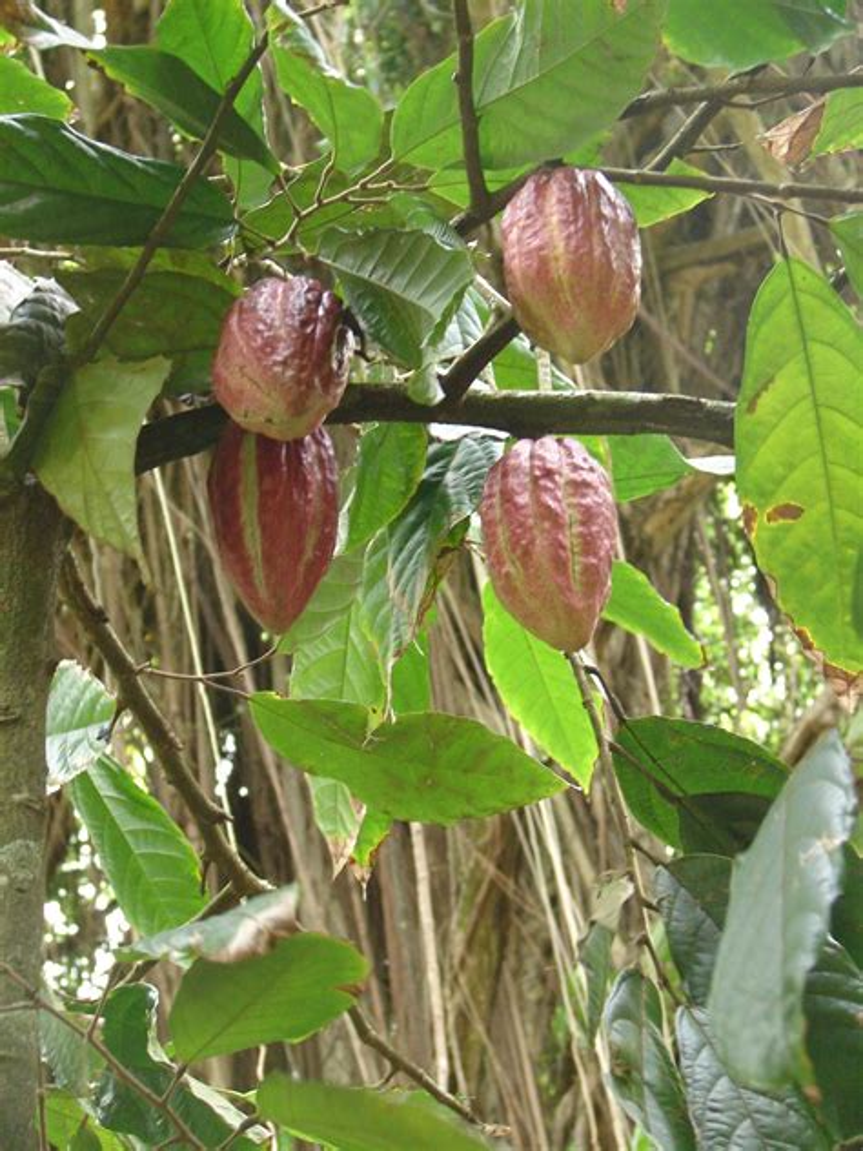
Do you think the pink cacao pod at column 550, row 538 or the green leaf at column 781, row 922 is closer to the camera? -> the green leaf
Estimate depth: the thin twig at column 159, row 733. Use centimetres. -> 181.8 centimetres
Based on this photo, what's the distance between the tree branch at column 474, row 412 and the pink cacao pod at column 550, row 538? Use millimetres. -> 111 millimetres
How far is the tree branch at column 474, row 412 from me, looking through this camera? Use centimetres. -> 159.3 centimetres
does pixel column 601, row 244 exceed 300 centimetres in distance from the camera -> no
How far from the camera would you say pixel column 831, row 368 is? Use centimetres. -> 159.5 centimetres
